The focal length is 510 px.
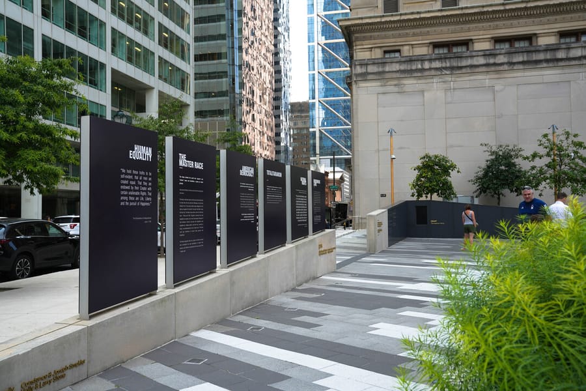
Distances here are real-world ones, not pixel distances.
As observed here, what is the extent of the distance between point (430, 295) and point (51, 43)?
3396 cm

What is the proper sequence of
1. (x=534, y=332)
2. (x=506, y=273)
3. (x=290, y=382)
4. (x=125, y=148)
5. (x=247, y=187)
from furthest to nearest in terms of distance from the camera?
(x=247, y=187)
(x=125, y=148)
(x=290, y=382)
(x=506, y=273)
(x=534, y=332)

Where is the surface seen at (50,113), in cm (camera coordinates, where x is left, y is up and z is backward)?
(682, 232, -1444)

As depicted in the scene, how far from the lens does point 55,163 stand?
1572cm

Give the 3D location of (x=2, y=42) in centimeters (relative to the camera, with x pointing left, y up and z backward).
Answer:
(1714, 902, -3034)

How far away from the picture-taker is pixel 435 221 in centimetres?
2959

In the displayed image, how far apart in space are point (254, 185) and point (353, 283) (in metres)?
3.85

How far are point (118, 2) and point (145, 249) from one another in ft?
139

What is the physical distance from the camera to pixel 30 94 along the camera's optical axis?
13.9 meters

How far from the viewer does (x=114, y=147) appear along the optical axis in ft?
19.9

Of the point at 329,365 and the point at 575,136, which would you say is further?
the point at 575,136

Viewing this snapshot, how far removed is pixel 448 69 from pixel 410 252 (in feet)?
75.7

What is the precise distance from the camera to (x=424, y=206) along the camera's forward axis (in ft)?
97.7

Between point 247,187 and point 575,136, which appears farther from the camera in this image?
point 575,136

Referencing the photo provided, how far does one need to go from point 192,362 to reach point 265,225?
515 centimetres

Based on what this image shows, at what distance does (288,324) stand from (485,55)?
3603 cm

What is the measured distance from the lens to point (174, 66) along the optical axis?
53.2 meters

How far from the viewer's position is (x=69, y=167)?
41625 mm

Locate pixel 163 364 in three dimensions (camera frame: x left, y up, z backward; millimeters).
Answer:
(1510, -1965, -5973)

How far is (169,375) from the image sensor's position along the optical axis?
5.57m

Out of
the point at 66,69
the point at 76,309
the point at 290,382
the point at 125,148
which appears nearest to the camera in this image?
the point at 290,382

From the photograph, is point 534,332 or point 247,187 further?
point 247,187

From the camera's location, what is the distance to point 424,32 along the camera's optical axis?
41.3 m
